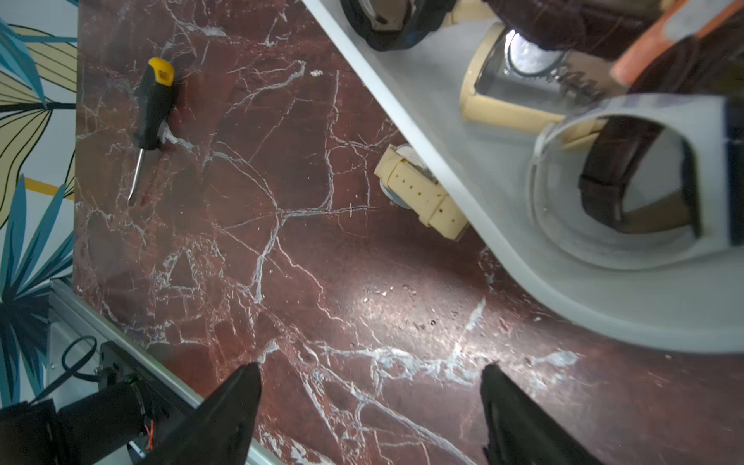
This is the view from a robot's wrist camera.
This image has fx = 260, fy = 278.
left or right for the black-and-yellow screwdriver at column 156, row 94 left
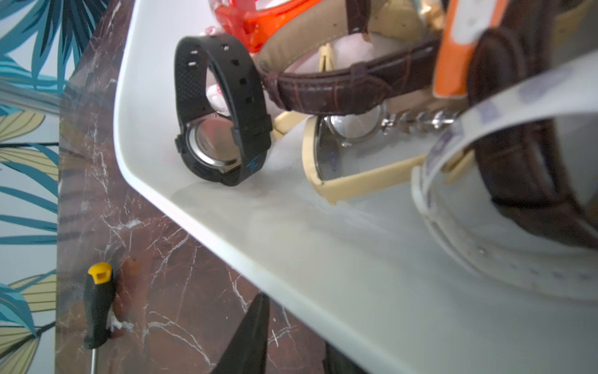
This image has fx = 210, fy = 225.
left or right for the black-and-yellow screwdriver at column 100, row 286 left
